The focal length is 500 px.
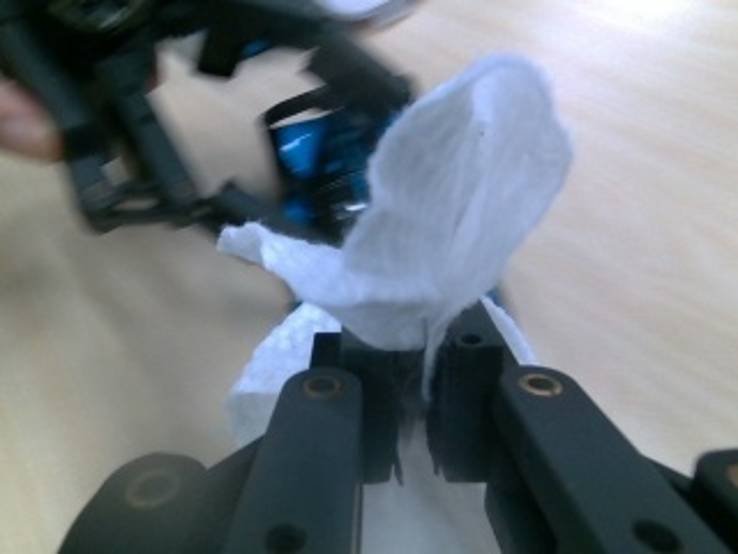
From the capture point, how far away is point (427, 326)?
0.08 meters

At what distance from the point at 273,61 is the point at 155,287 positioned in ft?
0.53

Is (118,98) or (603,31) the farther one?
(603,31)

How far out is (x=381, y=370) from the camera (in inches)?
3.00

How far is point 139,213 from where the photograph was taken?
5.42 inches

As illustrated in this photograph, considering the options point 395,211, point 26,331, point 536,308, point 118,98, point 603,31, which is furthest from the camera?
point 603,31

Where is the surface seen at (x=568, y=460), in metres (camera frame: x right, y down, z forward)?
(0.021, 0.019, 0.053)

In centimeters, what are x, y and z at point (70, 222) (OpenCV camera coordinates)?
(-14.7, -2.7, 24.2)

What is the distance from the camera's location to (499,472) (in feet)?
0.23

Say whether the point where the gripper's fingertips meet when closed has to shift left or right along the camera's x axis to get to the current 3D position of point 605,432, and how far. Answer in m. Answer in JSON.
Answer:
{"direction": "right", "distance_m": 0.021}

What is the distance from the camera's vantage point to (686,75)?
0.775 feet

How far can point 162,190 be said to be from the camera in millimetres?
137

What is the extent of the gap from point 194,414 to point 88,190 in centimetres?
8.3

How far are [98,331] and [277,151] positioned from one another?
0.339 ft

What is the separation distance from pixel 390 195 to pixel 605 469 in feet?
0.14

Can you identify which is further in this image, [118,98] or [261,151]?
[261,151]

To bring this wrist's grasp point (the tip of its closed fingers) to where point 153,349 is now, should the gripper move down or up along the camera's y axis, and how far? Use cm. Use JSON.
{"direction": "down", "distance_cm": 2.2}

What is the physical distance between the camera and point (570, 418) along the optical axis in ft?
0.20

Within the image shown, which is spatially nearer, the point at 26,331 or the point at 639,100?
the point at 26,331

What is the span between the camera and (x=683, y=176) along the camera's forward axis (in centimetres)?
20.2

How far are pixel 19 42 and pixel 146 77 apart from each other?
0.03 metres

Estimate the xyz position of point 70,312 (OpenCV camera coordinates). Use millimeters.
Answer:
(-127, 15, 209)

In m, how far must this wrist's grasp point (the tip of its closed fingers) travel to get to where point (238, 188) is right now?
0.07

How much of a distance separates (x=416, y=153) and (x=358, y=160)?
0.410 ft

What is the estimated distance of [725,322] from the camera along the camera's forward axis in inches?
6.49

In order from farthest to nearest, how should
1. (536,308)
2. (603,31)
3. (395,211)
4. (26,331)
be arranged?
(603,31) > (26,331) > (536,308) > (395,211)

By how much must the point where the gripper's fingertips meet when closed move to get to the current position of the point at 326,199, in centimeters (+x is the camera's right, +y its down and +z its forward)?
(-2.2, -3.5, 7.1)
